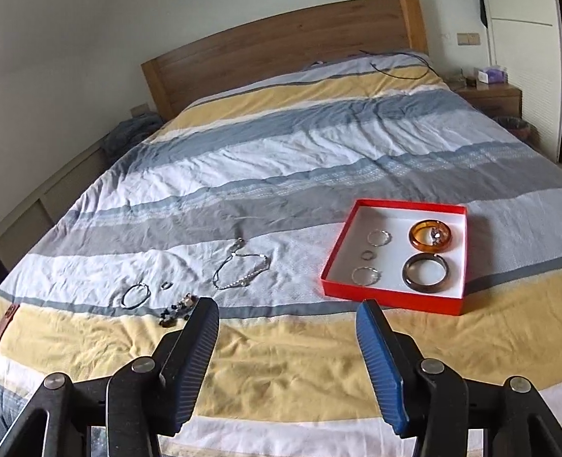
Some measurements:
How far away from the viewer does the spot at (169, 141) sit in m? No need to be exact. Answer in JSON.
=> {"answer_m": 1.51}
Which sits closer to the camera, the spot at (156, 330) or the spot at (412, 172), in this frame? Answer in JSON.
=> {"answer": "spot at (156, 330)"}
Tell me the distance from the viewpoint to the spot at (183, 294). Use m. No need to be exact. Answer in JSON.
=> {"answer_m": 0.54}
